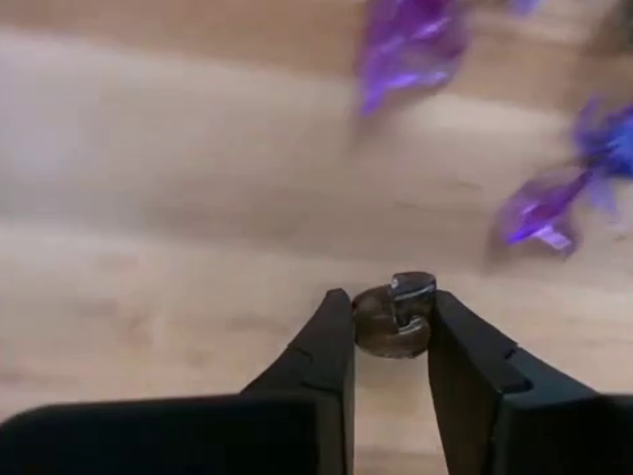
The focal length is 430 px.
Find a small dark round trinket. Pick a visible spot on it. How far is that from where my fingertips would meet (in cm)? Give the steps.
Where the fingertips would meet: at (401, 310), depth ≈ 10.9 cm
Small dark round trinket: at (391, 321), depth ≈ 10.3 cm
Ahead = object depth − fingertip depth = 10.3 − 10.9 = -0.6 cm
Right of the fingertips ≈ -0.3 cm
Down from the fingertips ≈ 0.2 cm
Distance = √(ahead² + right² + down²) = √((-0.6)² + (-0.3)² + 0.2²) = 0.7 cm
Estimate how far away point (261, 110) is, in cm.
9.9
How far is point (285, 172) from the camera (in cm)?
10.3
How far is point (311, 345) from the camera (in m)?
0.074
